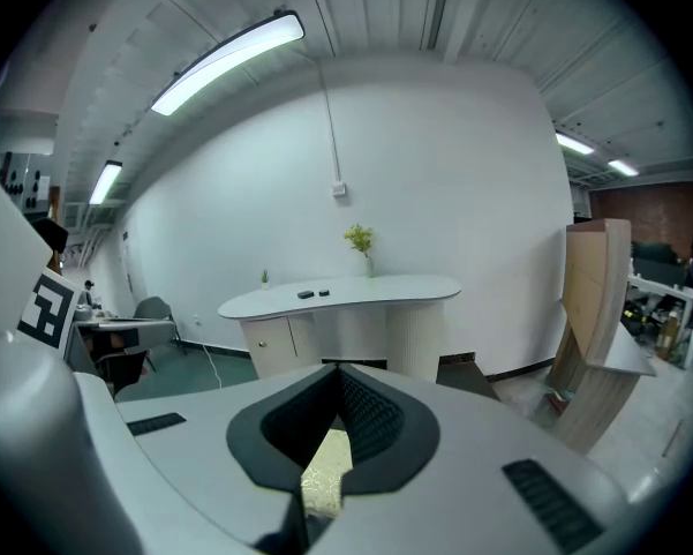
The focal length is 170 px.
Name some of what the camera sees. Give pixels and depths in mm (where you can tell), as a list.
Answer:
- seat (324,470)
- table (346,293): 774 mm

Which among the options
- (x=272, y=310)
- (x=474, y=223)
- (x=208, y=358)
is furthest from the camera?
(x=208, y=358)

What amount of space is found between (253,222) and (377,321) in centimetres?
115.8

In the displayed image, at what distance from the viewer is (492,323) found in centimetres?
103.0

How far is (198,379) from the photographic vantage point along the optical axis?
1185mm

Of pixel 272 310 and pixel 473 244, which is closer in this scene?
pixel 272 310

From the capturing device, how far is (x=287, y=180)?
1077mm

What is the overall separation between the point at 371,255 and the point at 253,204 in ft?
3.115

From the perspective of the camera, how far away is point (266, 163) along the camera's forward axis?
3.520 feet

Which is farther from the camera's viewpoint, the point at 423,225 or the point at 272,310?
the point at 423,225

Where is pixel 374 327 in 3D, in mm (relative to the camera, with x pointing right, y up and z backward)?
(192, -343, -1173)

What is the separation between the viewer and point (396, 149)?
927 mm

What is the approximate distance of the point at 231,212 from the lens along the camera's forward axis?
119.8cm

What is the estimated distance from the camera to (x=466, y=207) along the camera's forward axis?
92.4 cm

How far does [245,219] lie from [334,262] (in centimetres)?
78.3

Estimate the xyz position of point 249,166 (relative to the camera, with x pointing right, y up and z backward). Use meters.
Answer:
(-0.736, 0.850, -1.097)

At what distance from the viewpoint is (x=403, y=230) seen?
1.025 m

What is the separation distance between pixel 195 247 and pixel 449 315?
2.217 metres
